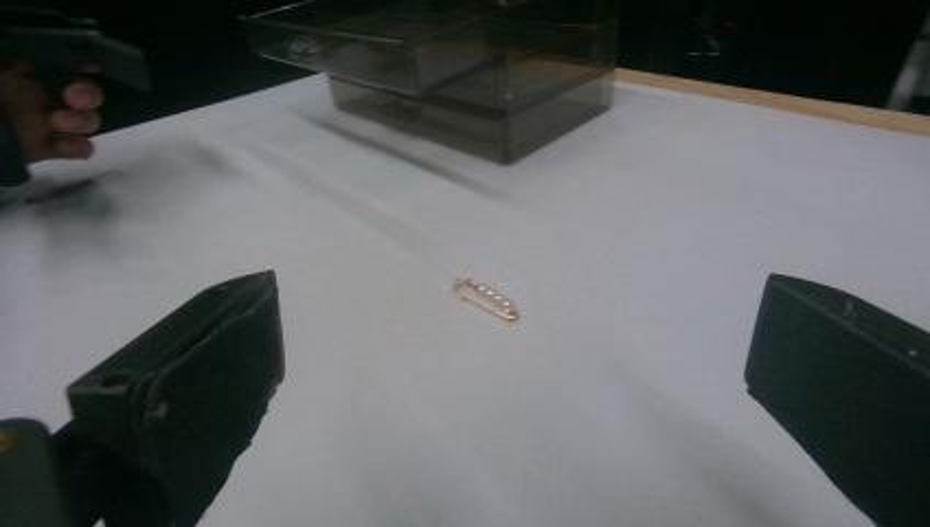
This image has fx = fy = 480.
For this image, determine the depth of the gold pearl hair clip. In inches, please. 9.3 in.
